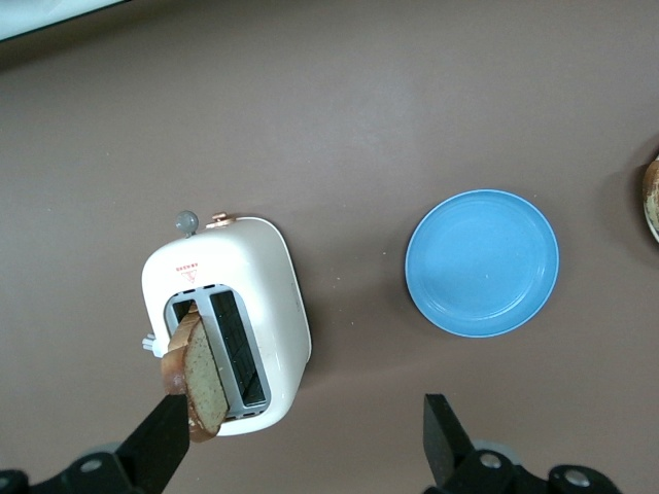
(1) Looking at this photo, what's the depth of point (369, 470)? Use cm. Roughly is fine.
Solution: 61 cm
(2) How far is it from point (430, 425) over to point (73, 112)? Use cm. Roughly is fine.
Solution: 61 cm
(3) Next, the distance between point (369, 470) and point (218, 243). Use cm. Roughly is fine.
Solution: 44 cm
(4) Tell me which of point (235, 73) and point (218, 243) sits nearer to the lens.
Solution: point (218, 243)
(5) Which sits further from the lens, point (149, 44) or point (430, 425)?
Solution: point (149, 44)
